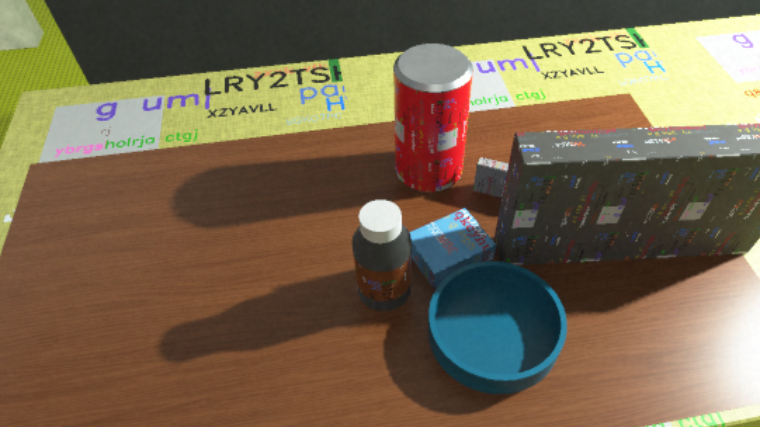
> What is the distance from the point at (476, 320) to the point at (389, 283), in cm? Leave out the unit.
7.9
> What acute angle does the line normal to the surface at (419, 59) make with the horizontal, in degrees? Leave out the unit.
90
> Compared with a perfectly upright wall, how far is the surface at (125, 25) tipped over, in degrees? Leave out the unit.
0
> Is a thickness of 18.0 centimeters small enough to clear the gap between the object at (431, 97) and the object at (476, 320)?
no
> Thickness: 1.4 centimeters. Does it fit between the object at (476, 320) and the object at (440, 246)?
no
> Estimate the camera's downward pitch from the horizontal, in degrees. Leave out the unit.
48
